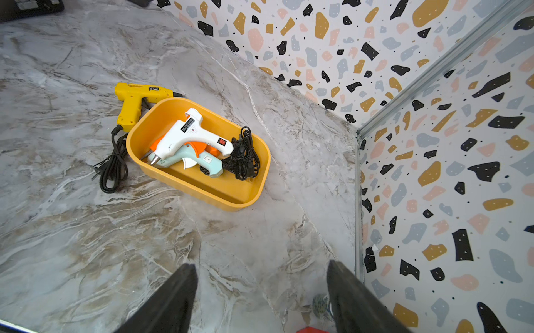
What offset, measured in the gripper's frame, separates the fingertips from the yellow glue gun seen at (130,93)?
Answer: left: 11.0 inches, up: 1.6 inches and forward: 13.6 inches
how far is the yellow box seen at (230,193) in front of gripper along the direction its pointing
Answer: approximately 10.3 inches
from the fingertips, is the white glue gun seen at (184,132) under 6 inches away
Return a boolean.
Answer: false
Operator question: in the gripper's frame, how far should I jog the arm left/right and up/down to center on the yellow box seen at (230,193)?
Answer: left: 2.8 inches and down: 5.3 inches
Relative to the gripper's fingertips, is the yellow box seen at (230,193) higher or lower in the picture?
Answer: higher
